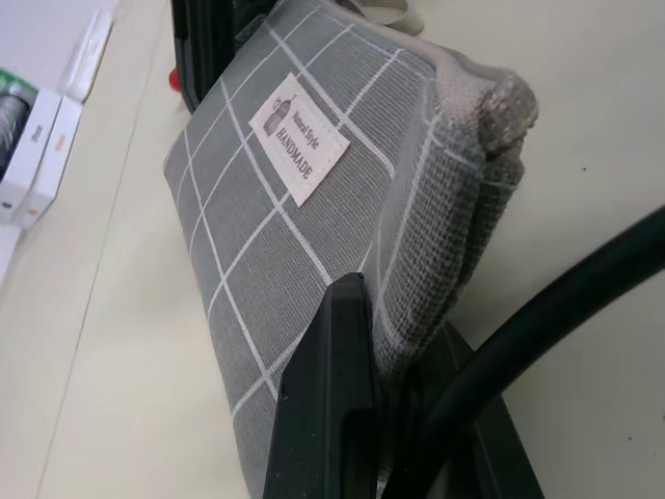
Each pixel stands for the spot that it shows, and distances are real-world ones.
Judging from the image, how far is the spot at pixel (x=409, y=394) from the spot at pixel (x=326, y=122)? 89 millimetres.
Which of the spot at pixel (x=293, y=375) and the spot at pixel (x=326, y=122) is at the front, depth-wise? The spot at pixel (x=293, y=375).
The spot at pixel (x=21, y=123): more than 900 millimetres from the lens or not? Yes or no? No.
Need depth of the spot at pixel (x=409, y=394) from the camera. 62 millimetres.
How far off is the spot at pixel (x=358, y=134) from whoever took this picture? 113 millimetres.
